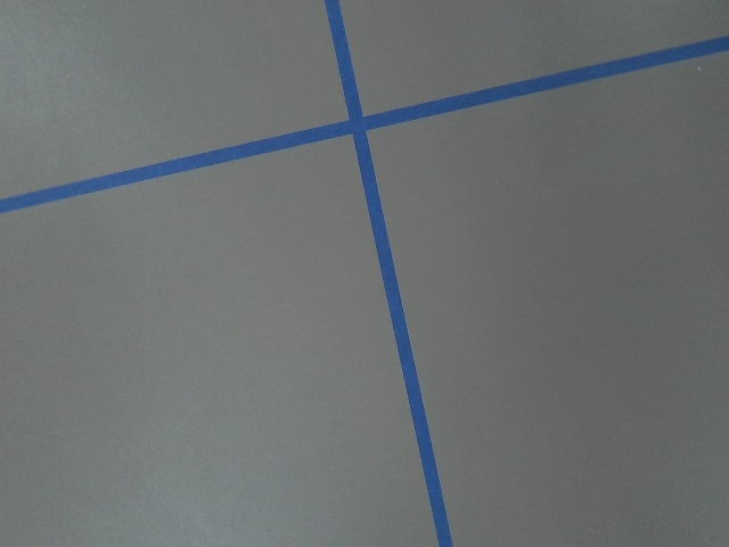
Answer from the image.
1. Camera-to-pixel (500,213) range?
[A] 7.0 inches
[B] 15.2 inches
[B]
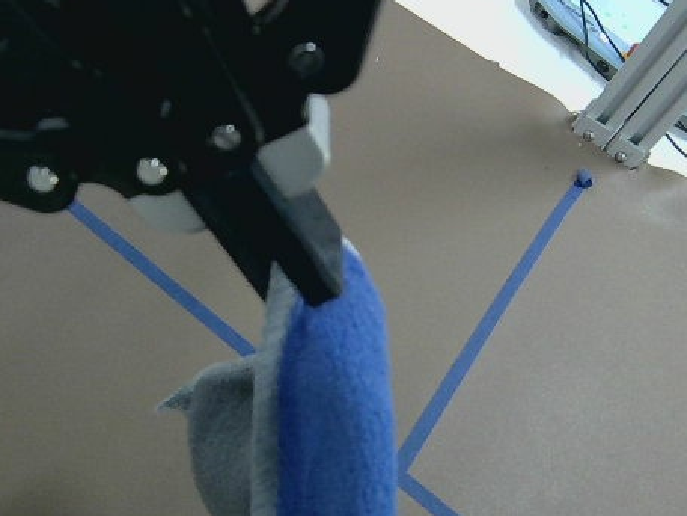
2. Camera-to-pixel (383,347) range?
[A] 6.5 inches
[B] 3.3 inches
[A]
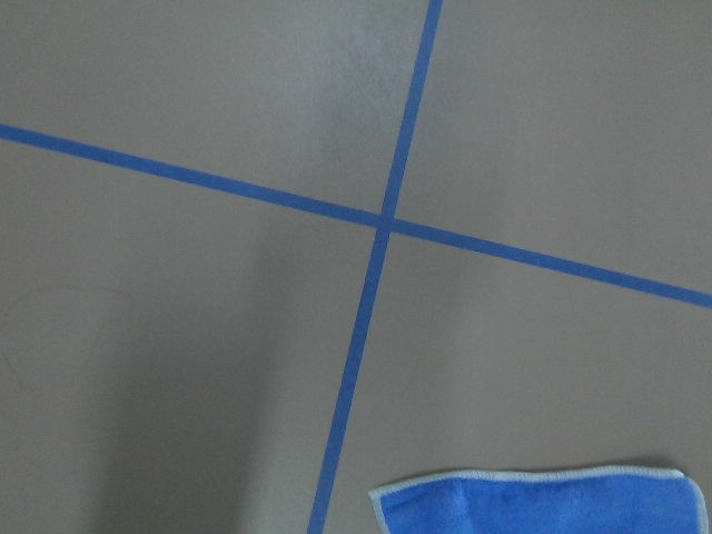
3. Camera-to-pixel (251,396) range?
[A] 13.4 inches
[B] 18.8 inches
[A]
